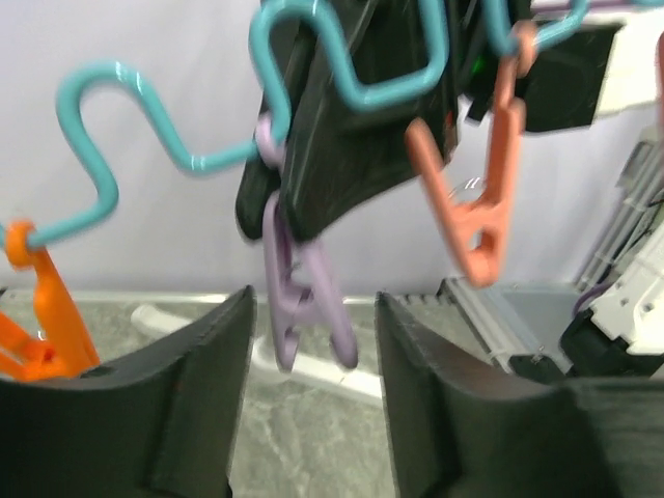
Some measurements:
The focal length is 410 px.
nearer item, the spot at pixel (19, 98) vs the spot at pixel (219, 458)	the spot at pixel (219, 458)
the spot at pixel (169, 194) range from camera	56.0 cm
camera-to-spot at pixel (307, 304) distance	12.8 cm
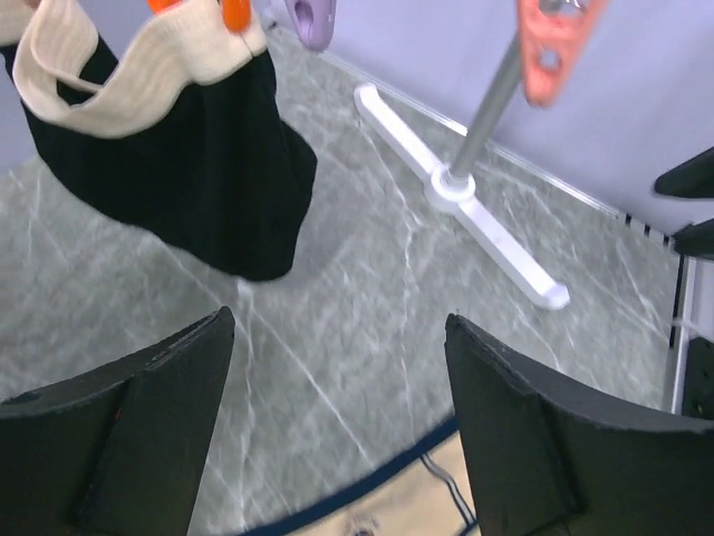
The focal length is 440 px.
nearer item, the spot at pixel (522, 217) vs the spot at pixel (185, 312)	the spot at pixel (185, 312)
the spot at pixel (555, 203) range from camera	58.1 cm
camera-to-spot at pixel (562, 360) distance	46.1 cm
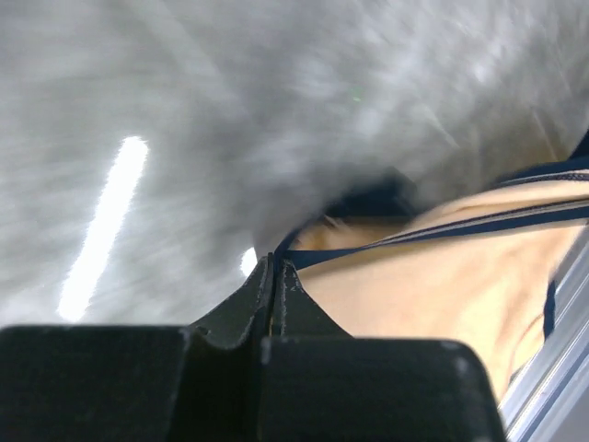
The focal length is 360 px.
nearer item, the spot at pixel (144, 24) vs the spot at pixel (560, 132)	the spot at pixel (144, 24)
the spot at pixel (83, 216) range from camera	16.1 cm
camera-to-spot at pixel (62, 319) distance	17.2 cm
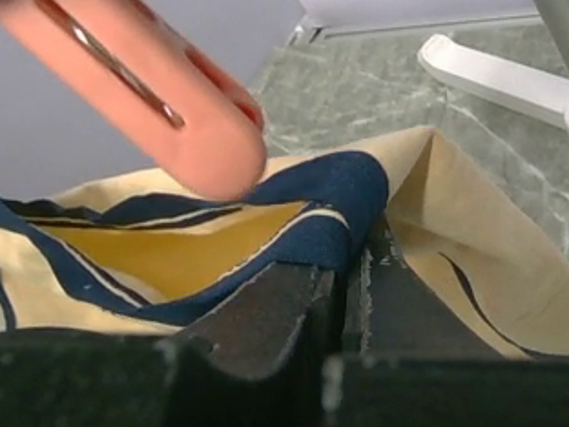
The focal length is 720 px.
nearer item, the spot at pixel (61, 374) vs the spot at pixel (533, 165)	the spot at pixel (61, 374)
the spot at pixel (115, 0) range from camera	10.5 cm
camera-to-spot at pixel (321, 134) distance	62.5 cm
